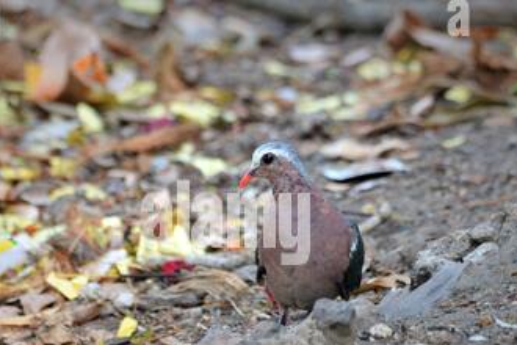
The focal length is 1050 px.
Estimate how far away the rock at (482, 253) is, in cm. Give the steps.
Edge pixels: (465, 264), (495, 243)
Real size ≈ 15.0 cm
Apparent size = √((495 − 465)² + (264 − 243)²) = 37 px
Distance from the camera = focal length × real size / apparent size = 1050 × 15.0 / 37 = 425.7 cm
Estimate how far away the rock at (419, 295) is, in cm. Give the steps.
Edge pixels: (378, 313), (465, 266)
Real size ≈ 38.9 cm
Apparent size = √((465 − 378)² + (313 − 266)²) = 99 px
Distance from the camera = focal length × real size / apparent size = 1050 × 38.9 / 99 = 412.6 cm
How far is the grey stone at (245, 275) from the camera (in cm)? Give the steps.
Edge pixels: (234, 272), (256, 272)
Real size ≈ 10.7 cm
Apparent size = 256 − 234 = 22 px
Distance from the camera = focal length × real size / apparent size = 1050 × 10.7 / 22 = 510.7 cm
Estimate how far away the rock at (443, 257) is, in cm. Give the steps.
Edge pixels: (410, 274), (473, 239)
Real size ≈ 31.1 cm
Apparent size = √((473 − 410)² + (274 − 239)²) = 72 px
Distance from the camera = focal length × real size / apparent size = 1050 × 31.1 / 72 = 453.5 cm
